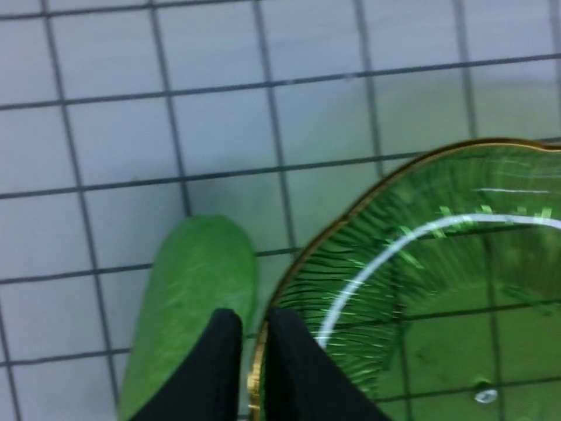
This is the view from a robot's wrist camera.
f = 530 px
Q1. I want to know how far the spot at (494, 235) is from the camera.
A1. 269 mm

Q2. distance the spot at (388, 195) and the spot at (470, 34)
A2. 97 mm

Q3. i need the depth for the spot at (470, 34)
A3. 264 mm

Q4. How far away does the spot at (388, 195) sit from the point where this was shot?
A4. 228 mm

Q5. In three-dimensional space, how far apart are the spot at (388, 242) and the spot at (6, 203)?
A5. 177 mm

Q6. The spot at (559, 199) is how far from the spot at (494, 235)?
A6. 33 mm

